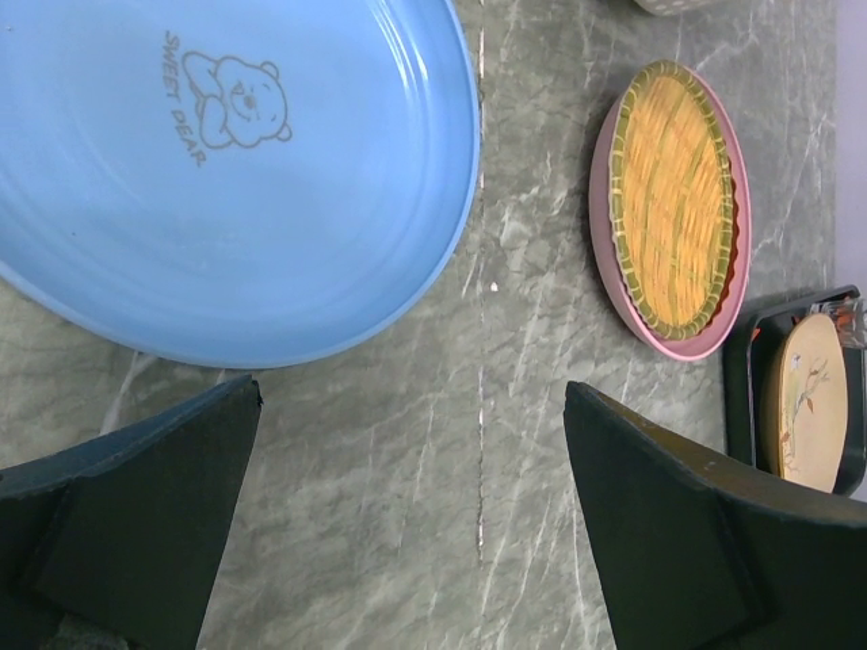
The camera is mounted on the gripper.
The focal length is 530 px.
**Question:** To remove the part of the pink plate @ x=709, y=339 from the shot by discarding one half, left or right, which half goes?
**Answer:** right

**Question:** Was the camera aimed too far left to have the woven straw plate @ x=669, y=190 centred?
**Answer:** yes

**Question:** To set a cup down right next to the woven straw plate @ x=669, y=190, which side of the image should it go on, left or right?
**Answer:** right

